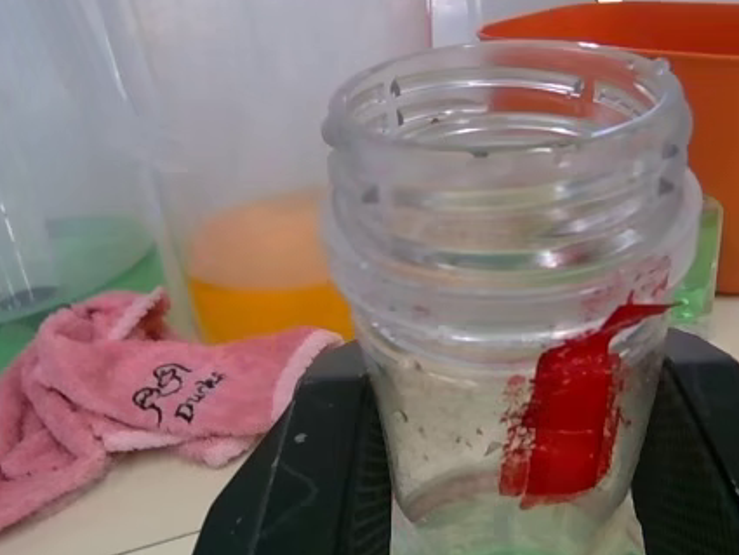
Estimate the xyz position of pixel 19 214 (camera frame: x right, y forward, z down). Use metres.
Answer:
(-0.180, 0.371, -0.032)

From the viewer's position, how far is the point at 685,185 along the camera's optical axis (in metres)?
0.06

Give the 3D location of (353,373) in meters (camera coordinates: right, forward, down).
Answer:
(-0.002, 0.079, 0.011)

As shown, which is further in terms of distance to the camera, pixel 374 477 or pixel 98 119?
pixel 98 119

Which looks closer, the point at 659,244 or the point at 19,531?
the point at 659,244

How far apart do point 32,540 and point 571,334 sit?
1.051 feet

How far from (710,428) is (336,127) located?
46mm

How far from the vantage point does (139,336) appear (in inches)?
15.62

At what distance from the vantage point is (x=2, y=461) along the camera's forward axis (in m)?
0.34

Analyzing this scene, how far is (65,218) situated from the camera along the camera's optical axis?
38.0 cm

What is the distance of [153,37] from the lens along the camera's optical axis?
33.7 centimetres

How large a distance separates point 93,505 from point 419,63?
12.19 inches

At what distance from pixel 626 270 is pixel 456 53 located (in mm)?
34

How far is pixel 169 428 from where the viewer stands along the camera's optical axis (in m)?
0.34

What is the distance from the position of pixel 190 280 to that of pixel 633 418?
357mm

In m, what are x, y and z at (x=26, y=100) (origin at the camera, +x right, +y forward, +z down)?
(-0.163, 0.343, -0.085)

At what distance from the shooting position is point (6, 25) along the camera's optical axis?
323mm

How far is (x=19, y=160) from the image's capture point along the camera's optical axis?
357 millimetres

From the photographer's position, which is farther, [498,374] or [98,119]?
[98,119]

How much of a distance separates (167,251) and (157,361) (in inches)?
2.74

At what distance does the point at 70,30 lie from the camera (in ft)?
1.09
